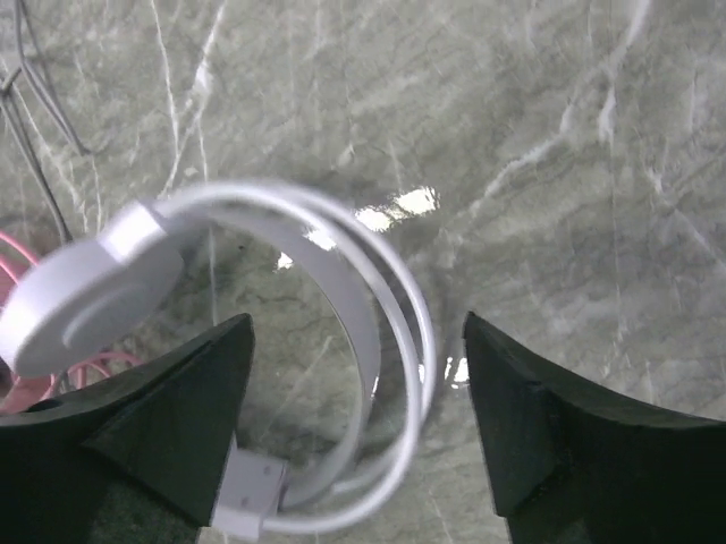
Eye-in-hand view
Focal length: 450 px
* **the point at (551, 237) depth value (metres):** 0.202
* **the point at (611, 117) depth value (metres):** 0.186
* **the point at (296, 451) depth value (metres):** 0.278
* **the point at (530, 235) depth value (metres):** 0.206
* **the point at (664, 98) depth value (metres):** 0.178
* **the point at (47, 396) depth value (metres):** 0.301
